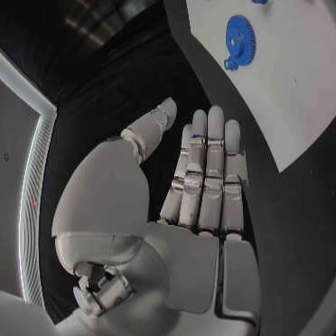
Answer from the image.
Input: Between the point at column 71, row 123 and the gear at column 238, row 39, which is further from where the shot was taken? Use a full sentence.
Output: Of the gear at column 238, row 39 and the point at column 71, row 123, the one with the larger depth is the point at column 71, row 123.
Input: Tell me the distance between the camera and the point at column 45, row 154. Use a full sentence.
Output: The point at column 45, row 154 has a depth from the camera of 999mm.
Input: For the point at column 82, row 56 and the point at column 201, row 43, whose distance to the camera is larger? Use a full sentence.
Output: Of the point at column 82, row 56 and the point at column 201, row 43, the one with the larger depth is the point at column 82, row 56.
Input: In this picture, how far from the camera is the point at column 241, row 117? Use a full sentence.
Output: The point at column 241, row 117 appears at a camera distance of 222mm.
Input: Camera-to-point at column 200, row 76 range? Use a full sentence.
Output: From where the picture was taken, the point at column 200, row 76 is about 388mm away.
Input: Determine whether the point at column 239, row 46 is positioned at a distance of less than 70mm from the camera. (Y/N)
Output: N
